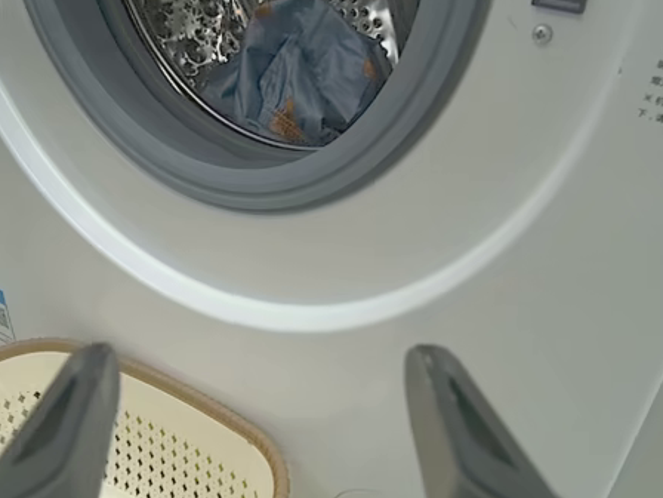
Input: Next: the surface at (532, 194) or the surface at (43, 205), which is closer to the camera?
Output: the surface at (532, 194)
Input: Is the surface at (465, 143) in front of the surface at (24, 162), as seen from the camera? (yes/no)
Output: yes
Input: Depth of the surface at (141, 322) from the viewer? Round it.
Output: 57 centimetres
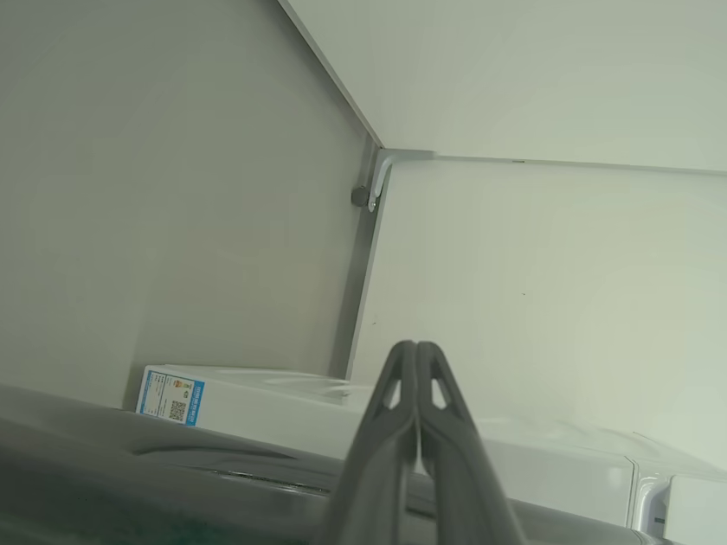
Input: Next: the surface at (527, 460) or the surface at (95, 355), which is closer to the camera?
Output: the surface at (527, 460)
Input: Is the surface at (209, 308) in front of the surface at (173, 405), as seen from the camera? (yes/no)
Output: no
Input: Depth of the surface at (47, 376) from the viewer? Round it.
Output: 53 centimetres
